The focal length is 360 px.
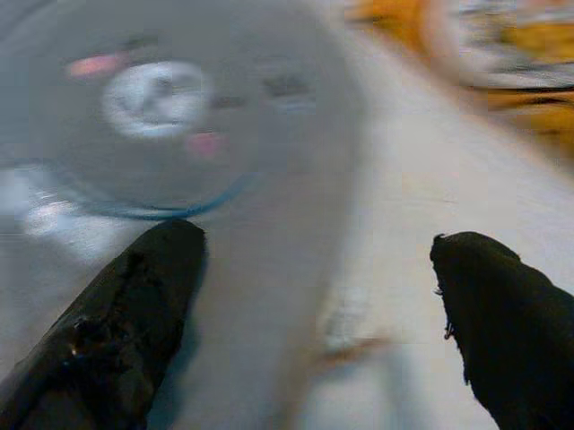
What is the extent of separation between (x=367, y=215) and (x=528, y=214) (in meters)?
0.131

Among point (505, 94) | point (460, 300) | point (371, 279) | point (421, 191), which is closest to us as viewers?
point (460, 300)

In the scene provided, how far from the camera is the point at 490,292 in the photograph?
7.6 cm

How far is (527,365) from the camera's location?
0.211ft

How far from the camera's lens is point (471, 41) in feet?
1.169

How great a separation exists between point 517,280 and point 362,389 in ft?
0.452

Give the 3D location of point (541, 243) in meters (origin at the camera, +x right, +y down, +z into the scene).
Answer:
(0.182, 0.022, 0.261)

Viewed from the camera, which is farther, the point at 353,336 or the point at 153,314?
the point at 353,336

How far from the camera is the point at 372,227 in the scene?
0.248 meters

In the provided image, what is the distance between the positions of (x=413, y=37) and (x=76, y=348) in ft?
1.478

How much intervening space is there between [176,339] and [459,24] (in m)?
0.410

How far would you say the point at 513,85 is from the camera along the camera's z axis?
33.6 centimetres

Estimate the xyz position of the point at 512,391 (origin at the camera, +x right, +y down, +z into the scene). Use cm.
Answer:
(4.2, 3.3, 6.8)

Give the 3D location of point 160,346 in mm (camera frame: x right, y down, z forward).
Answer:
(-25, 26, 72)

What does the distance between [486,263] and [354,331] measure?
0.133 m

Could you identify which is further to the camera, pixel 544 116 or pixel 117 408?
pixel 544 116

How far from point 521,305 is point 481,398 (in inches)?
0.96

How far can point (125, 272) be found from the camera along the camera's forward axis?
2.75 inches

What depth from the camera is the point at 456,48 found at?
36.7 centimetres

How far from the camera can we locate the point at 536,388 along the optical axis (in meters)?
0.062

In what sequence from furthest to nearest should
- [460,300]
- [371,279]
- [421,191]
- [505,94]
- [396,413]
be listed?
[505,94]
[421,191]
[371,279]
[396,413]
[460,300]

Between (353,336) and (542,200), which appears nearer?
(353,336)

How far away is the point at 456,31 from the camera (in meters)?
0.367
